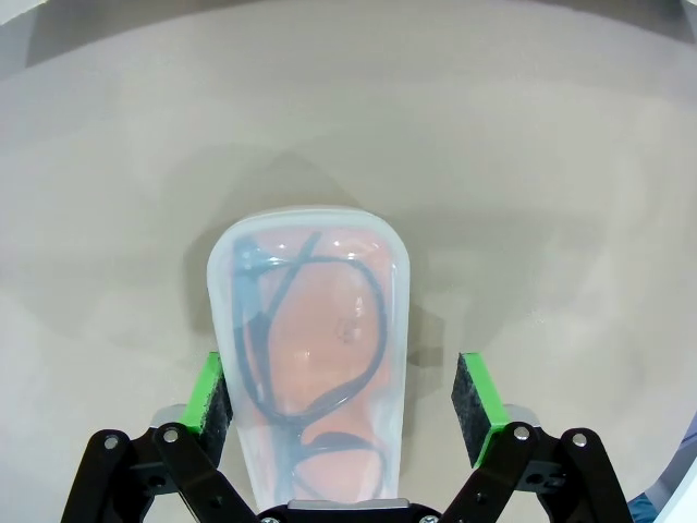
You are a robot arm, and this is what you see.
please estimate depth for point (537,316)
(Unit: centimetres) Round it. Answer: Approximately 16 cm
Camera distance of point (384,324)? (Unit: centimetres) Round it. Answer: Approximately 13 cm
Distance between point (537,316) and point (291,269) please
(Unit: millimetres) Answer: Approximately 108 mm
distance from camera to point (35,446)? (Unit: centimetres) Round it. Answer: Approximately 16 cm
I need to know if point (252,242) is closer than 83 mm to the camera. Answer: No
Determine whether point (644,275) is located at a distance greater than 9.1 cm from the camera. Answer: Yes
